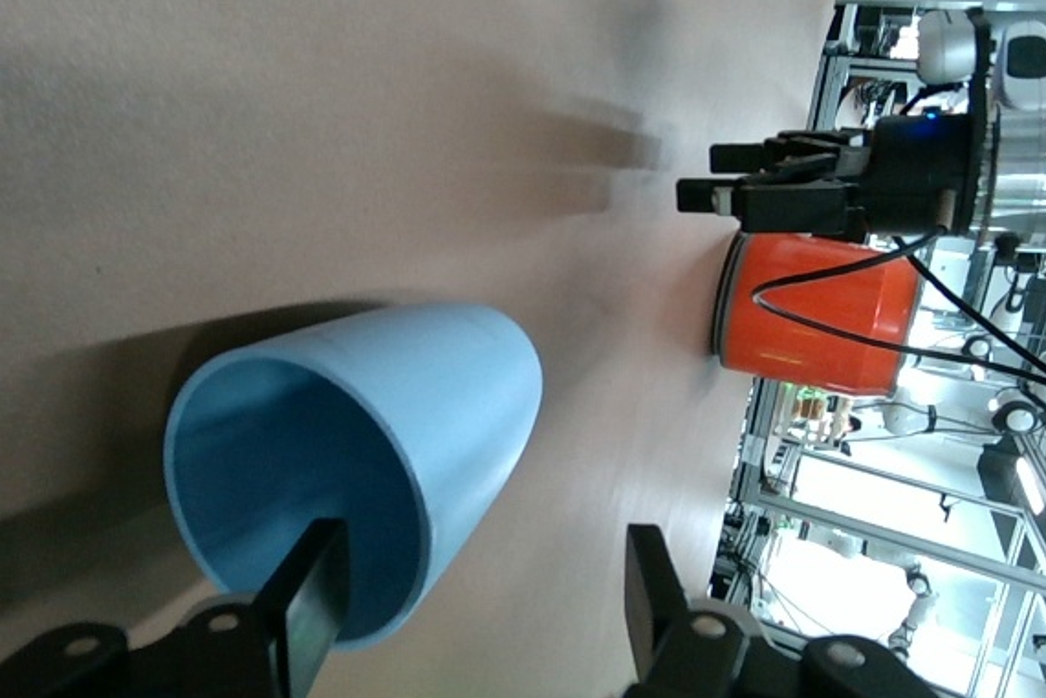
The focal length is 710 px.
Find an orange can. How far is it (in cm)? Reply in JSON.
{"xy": [869, 303], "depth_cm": 74.0}
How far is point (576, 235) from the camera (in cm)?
39.7
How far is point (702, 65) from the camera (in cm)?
56.1
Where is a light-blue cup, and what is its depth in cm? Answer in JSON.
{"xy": [385, 422], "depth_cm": 14.2}
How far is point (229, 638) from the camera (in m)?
0.11
